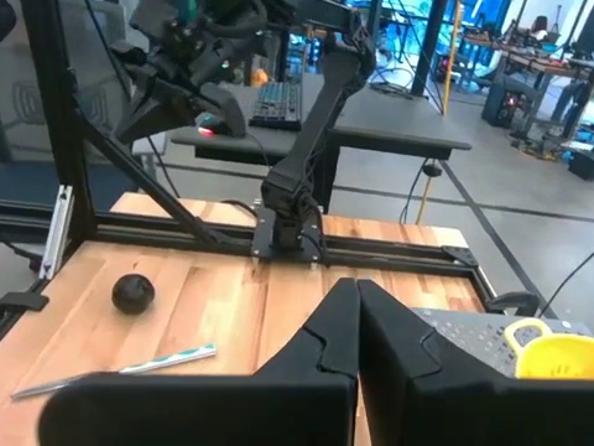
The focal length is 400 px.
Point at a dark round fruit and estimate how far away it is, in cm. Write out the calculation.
Location: (133, 291)
Endpoints: (133, 274), (133, 314)
Size in pixels = 314 − 274 = 40 px
Physical size ≈ 5.7 cm
Distance = focal length × physical size ÷ size in pixels = 400 × 5.7 ÷ 40 = 57.0 cm
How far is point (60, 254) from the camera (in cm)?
65.0
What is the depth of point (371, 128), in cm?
104.1
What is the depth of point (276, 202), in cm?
70.6
